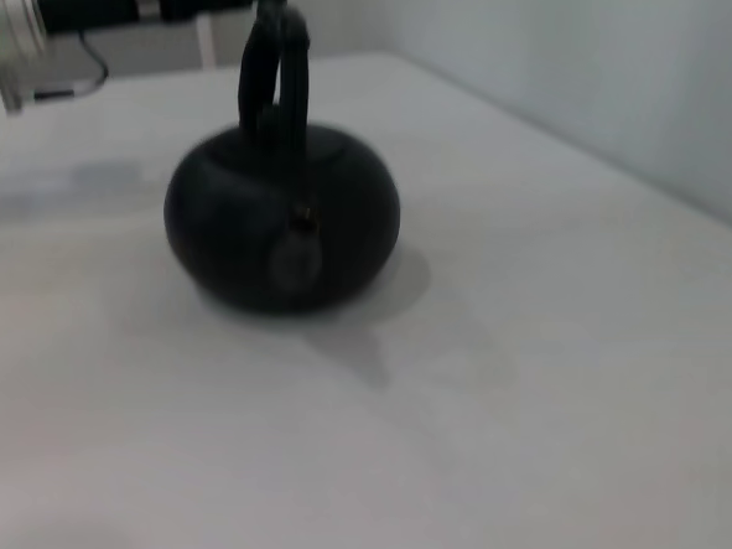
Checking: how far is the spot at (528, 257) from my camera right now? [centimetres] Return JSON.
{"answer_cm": 45.0}
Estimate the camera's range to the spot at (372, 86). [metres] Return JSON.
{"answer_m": 0.758}
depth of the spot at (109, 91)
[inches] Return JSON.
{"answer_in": 29.7}
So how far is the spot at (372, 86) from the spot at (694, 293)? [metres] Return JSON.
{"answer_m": 0.436}
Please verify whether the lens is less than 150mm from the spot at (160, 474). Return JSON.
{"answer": false}
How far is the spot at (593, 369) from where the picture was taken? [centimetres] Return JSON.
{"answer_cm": 35.7}
